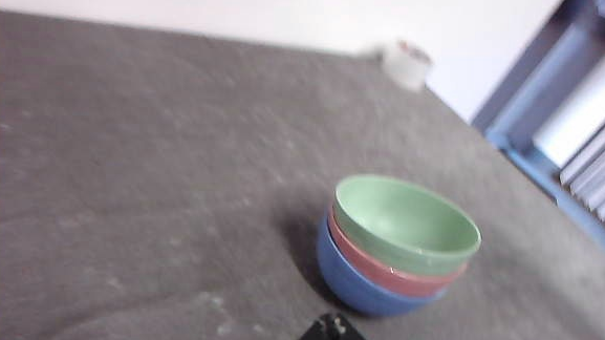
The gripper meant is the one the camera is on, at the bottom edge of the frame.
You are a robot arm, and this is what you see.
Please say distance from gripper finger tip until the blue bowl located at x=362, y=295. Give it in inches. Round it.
13 in
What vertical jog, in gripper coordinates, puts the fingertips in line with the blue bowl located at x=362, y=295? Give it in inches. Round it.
down: 6 in
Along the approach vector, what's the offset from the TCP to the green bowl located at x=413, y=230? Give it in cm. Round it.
41 cm
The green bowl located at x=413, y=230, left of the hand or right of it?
right
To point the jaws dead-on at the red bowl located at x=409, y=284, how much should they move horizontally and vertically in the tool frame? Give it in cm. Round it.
right: 7 cm, down: 12 cm
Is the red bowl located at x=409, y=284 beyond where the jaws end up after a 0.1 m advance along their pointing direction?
yes
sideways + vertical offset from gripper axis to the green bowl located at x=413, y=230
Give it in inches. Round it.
right: 4 in, down: 5 in
